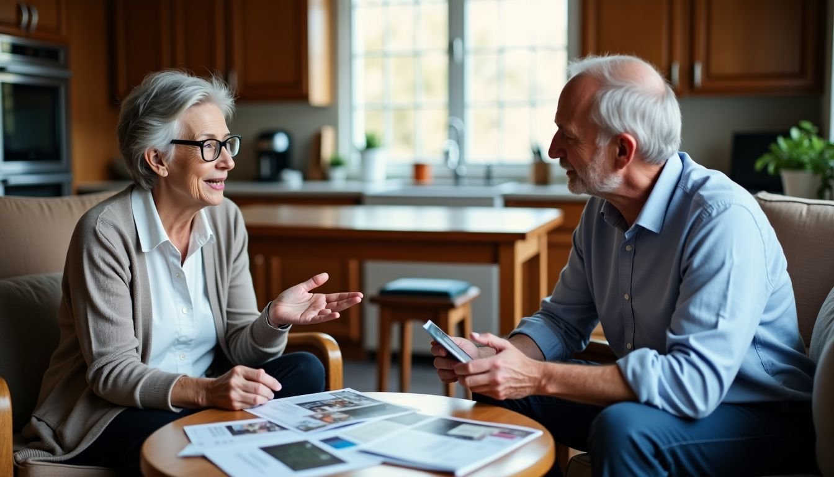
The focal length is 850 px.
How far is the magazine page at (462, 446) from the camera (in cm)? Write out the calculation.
Endpoints: (360, 450), (541, 431)
Real size ≈ 30.3 cm
Size in pixels = √((541 − 360)² + (450 − 431)²) = 182 px
Depth = focal length × real size / size in pixels = 850 × 30.3 / 182 = 141.5 cm
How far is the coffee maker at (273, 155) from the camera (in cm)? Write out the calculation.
Endpoints: (273, 129), (273, 181)
Real size ≈ 31.9 cm
Size in pixels = 181 − 129 = 52 px
Depth = focal length × real size / size in pixels = 850 × 31.9 / 52 = 521.4 cm
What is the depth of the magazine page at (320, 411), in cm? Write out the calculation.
Endpoints: (248, 410), (412, 411)
Real size ≈ 31.1 cm
Size in pixels = √((412 − 248)² + (411 − 410)²) = 164 px
Depth = focal length × real size / size in pixels = 850 × 31.1 / 164 = 161.2 cm
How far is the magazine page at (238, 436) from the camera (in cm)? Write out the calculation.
Endpoints: (182, 449), (298, 436)
Real size ≈ 20.5 cm
Size in pixels = √((298 − 182)² + (449 − 436)²) = 117 px
Depth = focal length × real size / size in pixels = 850 × 20.5 / 117 = 148.9 cm
